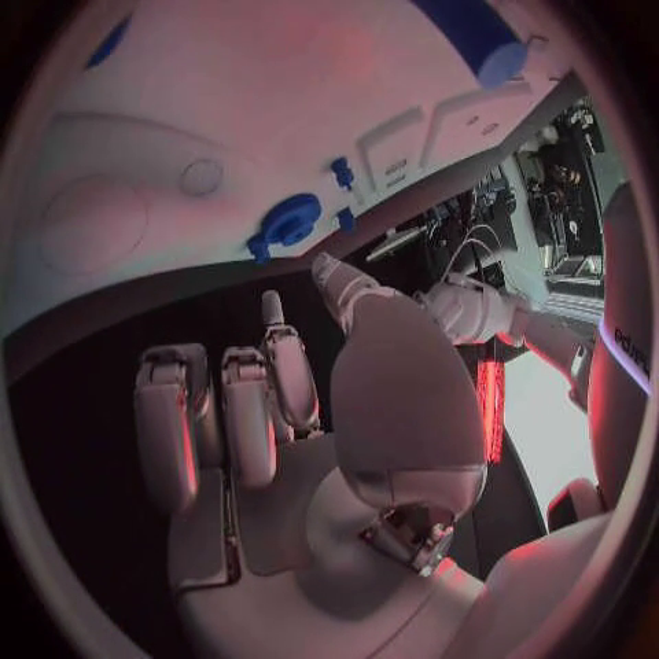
The depth of the surface at [287, 132] is 74 millimetres.
The distance from the camera to the surface at [221, 181] is 83 millimetres.
The surface at [260, 128] appears at a camera distance of 64 millimetres.
From the lens, the surface at [284, 210] is about 141 millimetres away.
Of the surface at [305, 136] and the surface at [267, 213], the more remote from the camera is the surface at [267, 213].
The distance from the camera to the surface at [213, 209] is 99 millimetres.
distance from the surface at [213, 209] to the surface at [287, 132] is roughly 62 millimetres
